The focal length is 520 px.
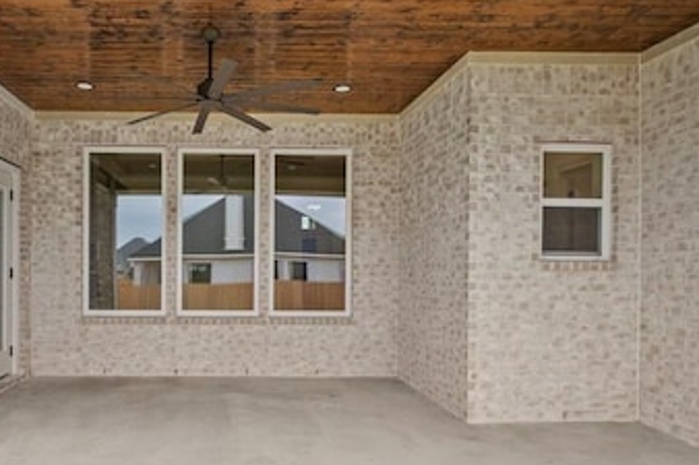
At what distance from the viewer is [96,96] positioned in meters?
5.50

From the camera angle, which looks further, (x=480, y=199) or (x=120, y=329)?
(x=120, y=329)

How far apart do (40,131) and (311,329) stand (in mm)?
4231

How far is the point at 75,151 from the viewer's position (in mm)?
6040

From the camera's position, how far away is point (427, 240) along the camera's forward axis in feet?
19.5

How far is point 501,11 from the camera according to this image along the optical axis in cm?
437

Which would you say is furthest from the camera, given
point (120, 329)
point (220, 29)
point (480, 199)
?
point (120, 329)

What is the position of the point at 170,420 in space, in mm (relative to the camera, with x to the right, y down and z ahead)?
(-1604, 1691, 4280)

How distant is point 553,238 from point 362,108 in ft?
8.59

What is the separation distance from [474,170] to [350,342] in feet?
8.74

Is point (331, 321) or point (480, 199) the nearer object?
point (480, 199)

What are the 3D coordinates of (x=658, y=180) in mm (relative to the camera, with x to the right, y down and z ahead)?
(2573, -409, 5241)

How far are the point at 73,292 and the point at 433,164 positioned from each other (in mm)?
4511

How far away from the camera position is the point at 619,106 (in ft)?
18.0

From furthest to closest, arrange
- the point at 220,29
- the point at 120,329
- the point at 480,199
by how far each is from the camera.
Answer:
the point at 120,329
the point at 480,199
the point at 220,29

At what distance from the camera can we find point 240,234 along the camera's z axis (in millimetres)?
6497

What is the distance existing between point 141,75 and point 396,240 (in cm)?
361

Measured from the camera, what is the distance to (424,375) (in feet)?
19.0

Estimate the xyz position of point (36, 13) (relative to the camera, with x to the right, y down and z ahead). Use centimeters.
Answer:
(-238, -167, 363)

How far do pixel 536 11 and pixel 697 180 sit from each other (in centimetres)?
189

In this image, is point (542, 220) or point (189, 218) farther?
point (189, 218)

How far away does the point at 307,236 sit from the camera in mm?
6659

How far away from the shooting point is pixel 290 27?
13.9 feet
